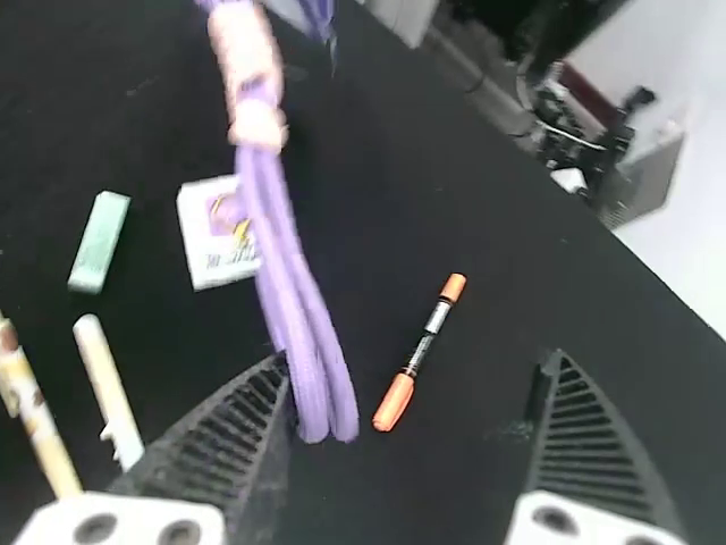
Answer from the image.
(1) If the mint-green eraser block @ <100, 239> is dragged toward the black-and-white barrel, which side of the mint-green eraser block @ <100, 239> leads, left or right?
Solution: right
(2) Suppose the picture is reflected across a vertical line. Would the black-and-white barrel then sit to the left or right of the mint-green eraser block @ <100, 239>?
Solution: left
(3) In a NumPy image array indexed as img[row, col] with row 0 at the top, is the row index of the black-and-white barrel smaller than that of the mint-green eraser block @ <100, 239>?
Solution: no
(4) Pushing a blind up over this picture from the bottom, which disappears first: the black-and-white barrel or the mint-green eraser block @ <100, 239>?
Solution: the black-and-white barrel
